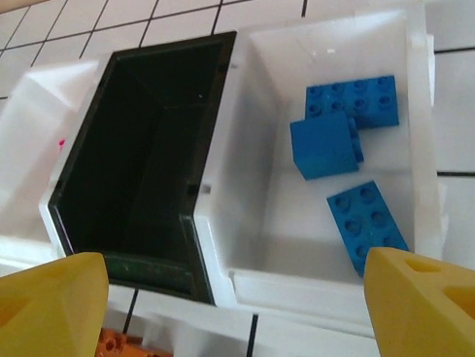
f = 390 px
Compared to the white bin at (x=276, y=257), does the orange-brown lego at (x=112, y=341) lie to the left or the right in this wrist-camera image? left
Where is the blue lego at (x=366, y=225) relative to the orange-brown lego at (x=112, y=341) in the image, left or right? right
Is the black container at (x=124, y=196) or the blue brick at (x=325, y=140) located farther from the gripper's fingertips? black container
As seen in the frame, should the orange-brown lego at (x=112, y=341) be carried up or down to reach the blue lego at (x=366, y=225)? up
